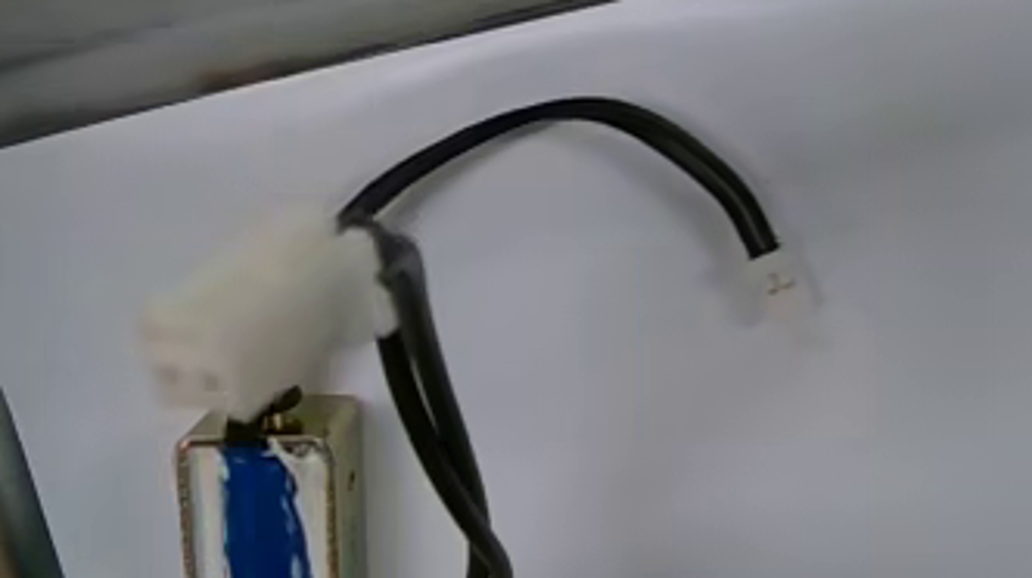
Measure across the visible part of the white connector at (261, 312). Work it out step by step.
Physical size ≈ 1.6 cm
Endpoints: (222, 255), (310, 384)
Size in pixels = sqrt((310 - 222)^2 + (384 - 255)^2) = 156 px
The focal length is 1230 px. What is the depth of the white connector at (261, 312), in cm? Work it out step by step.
Distance from the camera = focal length * physical size / size in pixels = 1230 * 1.6 / 156 = 12.6 cm
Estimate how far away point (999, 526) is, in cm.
14.2
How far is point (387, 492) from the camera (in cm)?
13.3
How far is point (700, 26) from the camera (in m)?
0.131
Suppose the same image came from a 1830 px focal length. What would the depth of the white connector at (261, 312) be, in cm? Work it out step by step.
Distance from the camera = focal length * physical size / size in pixels = 1830 * 1.6 / 156 = 18.8 cm
